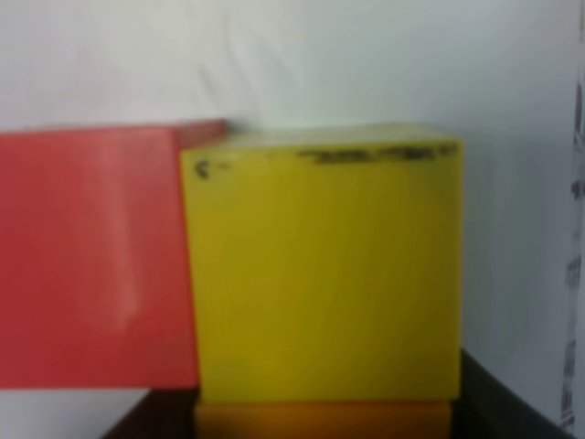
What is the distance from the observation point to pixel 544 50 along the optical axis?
0.349 feet

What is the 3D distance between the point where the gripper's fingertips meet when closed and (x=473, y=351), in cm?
3.6

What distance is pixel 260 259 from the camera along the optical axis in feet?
0.25

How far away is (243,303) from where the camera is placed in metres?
0.08

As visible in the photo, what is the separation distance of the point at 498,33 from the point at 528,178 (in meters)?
0.03

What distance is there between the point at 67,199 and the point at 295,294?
34 mm

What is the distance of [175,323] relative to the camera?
8.0cm

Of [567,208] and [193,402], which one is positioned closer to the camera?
[193,402]

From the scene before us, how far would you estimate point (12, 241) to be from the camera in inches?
3.13

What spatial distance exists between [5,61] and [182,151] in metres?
0.06

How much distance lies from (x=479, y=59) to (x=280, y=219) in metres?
0.06

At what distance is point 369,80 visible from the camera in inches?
4.27

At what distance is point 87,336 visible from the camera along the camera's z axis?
0.08 m

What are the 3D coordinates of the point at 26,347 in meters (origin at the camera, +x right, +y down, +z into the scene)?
(-0.040, 0.019, 0.083)

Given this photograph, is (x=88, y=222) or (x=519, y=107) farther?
(x=519, y=107)

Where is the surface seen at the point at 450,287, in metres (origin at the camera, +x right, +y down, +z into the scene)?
(0.021, 0.009, 0.077)

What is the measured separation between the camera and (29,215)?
0.258 ft

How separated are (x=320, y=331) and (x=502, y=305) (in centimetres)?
5.6

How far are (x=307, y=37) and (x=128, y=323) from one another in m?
0.06

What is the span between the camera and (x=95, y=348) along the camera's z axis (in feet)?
0.27

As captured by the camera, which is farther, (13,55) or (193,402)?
(13,55)

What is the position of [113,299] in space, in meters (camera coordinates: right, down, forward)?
(-0.026, 0.011, 0.080)

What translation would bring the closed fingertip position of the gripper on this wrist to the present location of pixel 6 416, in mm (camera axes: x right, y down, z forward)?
(-67, 14, 6)

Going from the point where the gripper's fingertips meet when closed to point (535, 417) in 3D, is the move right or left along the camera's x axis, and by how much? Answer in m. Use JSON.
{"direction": "right", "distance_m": 0.039}
